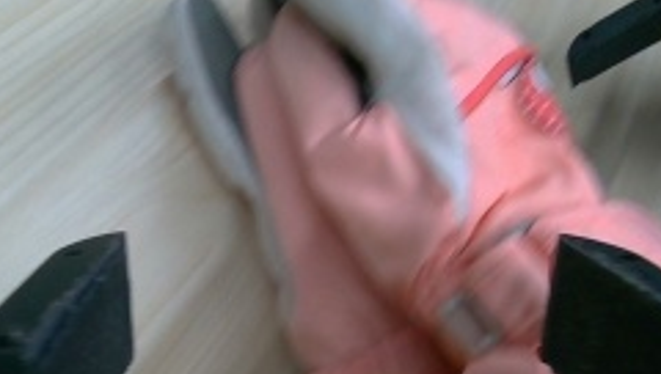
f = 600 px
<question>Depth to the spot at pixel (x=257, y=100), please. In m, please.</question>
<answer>0.209</answer>
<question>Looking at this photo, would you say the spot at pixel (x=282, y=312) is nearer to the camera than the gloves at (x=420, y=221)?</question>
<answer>No.</answer>
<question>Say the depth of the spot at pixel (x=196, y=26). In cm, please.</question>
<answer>22.4</answer>
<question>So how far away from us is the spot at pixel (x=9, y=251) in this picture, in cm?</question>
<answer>17.5</answer>
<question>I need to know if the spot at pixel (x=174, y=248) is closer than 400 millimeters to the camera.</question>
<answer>Yes.</answer>
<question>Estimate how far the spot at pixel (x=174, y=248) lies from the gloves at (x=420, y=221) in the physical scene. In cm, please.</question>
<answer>8.2</answer>
